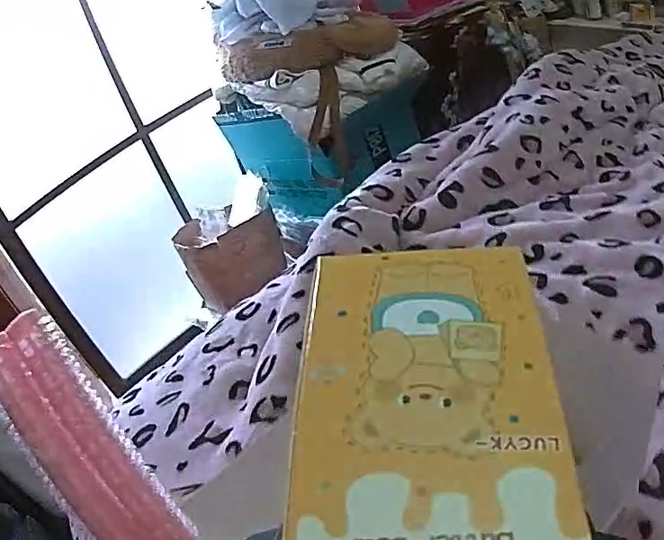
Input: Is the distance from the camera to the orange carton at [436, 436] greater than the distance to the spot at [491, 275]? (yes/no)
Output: no
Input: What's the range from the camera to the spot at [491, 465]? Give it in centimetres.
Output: 7.8
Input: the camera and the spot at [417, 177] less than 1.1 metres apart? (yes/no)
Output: yes
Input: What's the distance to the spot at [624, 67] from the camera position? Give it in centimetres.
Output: 77.8
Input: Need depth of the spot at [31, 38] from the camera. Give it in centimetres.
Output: 110.7
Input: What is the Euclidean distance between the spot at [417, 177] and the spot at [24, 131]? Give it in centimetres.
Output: 101.1
